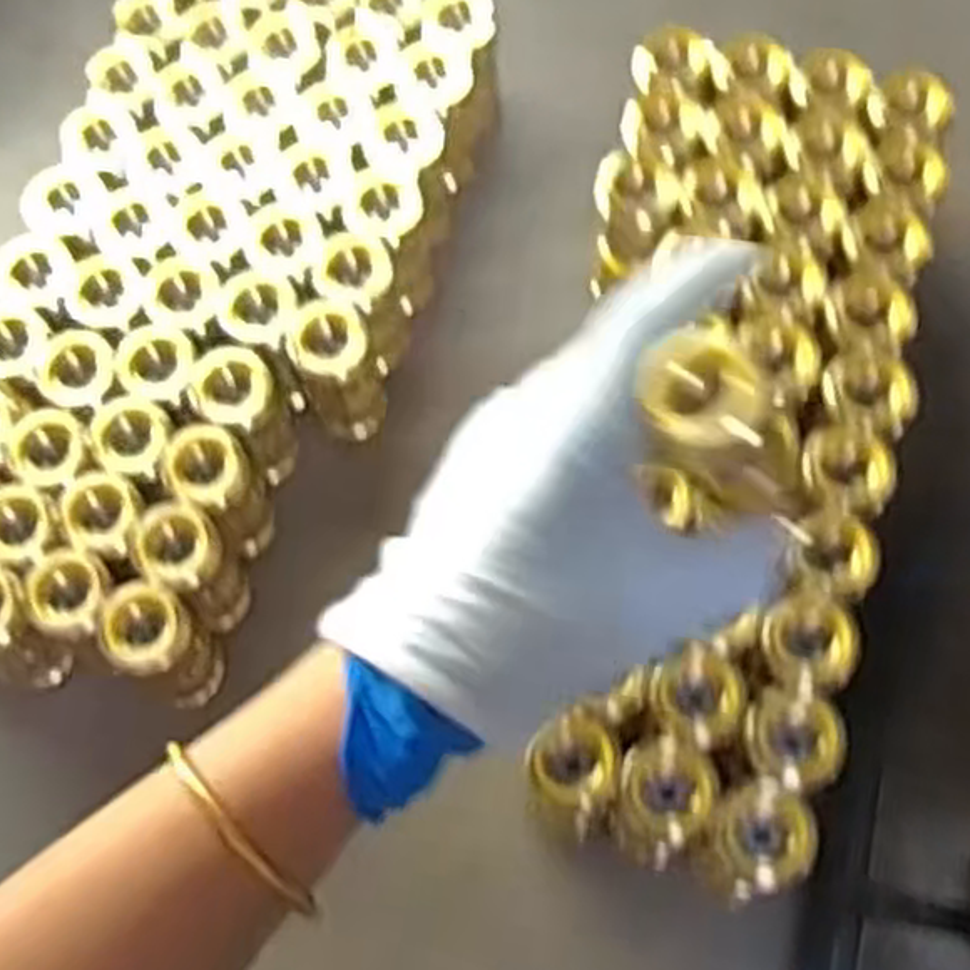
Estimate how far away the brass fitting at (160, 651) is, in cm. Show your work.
Edges: (99, 608), (224, 674)
Actual size ≈ 5.4 cm
Size in the image = sqrt((224 - 99)^2 + (674 - 608)^2) = 141 px
Focal length ≈ 1250 px
Distance from the camera = focal length * actual size / size in the image = 1250 * 5.4 / 141 = 47.9 cm
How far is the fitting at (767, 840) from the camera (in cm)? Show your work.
Edges: (757, 780), (757, 898)
Actual size ≈ 3.8 cm
Size in the image = 898 - 780 = 118 px
Distance from the camera = focal length * actual size / size in the image = 1250 * 3.8 / 118 = 40.3 cm
